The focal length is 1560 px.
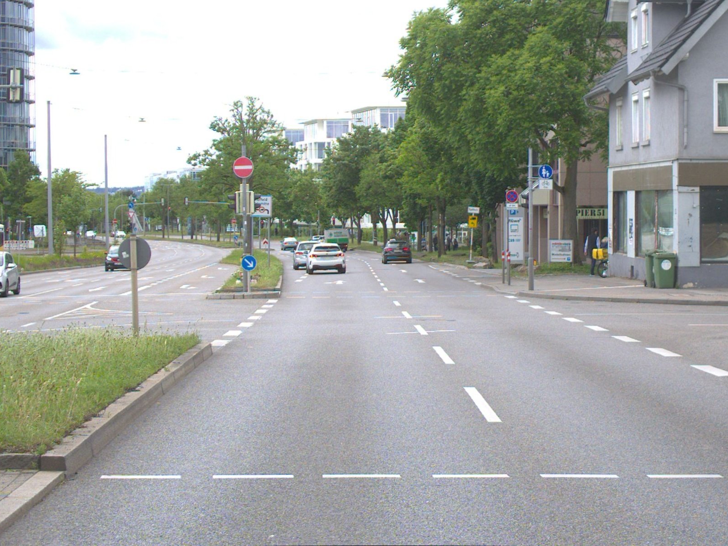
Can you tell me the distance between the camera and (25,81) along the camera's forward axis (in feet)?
138

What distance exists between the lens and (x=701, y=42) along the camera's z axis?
141 feet

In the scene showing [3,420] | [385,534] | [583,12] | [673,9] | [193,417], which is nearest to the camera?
[385,534]

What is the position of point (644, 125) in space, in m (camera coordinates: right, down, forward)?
(9.16, -4.80, 50.91)

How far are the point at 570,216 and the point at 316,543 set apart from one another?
71.1 meters

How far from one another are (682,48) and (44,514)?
38.1m

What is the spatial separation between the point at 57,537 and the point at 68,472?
5.52ft

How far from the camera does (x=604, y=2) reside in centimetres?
5863

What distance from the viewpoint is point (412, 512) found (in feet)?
29.2

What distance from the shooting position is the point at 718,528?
27.8ft

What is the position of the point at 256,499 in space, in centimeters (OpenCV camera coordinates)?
(-64, 134, 930)

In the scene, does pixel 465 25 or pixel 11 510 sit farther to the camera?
pixel 465 25

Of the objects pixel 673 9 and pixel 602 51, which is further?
pixel 602 51

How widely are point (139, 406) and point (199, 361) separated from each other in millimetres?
4485

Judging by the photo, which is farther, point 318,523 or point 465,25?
point 465,25

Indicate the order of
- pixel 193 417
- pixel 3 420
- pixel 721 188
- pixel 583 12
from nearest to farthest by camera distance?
pixel 3 420, pixel 193 417, pixel 721 188, pixel 583 12

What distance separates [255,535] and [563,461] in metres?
3.35

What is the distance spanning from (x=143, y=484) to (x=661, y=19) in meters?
40.8

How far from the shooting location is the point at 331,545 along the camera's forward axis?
7.87 m

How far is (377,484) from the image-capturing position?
9.87 meters

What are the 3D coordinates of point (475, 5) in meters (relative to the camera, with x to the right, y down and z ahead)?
(4.38, -10.48, 61.32)

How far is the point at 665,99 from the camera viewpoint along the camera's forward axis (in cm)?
4711

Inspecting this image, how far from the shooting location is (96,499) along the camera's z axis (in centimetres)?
929
